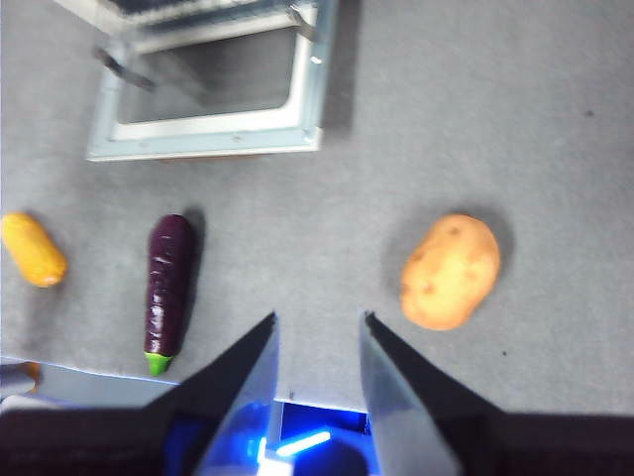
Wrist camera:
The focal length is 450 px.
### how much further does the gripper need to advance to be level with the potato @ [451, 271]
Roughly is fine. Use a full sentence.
Along where the gripper points, the separation between its tips and the potato @ [451, 271] is 18cm.

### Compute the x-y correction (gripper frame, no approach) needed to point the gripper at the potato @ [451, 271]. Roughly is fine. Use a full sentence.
To line the gripper up with the potato @ [451, 271] in its own frame, it should move 9cm to the right and 7cm down.

